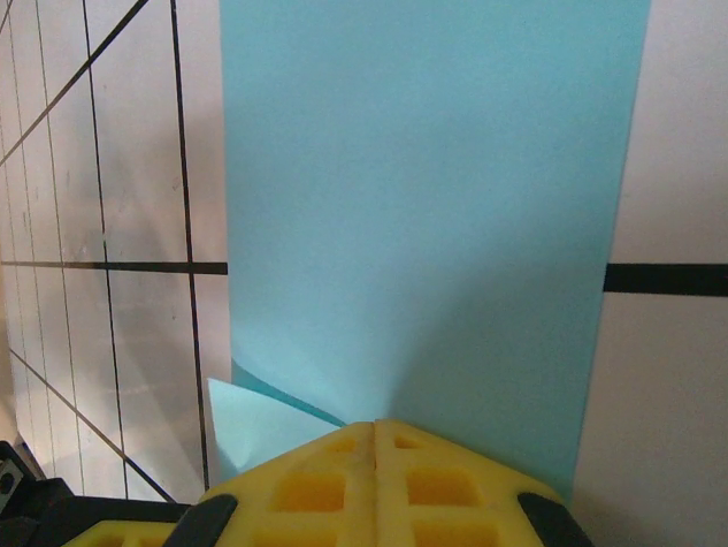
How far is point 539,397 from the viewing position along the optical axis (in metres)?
0.071

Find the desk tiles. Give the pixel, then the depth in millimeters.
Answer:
(89, 171), 238 millimeters

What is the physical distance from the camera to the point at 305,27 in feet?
0.344

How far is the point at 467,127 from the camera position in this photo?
3.03 inches

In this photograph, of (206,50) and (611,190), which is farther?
(206,50)

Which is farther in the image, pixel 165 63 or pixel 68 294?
pixel 68 294

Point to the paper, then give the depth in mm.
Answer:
(434, 205), 83 mm

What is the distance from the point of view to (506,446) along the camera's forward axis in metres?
0.076

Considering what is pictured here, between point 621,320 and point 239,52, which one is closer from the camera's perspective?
point 621,320

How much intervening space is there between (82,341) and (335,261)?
0.805ft

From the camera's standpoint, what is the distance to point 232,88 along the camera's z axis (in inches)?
5.08

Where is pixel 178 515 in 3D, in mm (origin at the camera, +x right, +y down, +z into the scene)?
(-53, 69, 128)

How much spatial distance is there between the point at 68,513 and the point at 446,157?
13.4cm

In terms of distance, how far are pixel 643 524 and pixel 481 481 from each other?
22 millimetres

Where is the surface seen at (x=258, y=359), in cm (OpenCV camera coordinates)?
(-3.0, 2.5, 13.0)

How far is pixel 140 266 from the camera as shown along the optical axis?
0.194m

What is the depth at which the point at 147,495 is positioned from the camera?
0.699ft

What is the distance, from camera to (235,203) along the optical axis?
5.25 inches

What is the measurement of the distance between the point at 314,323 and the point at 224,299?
45mm
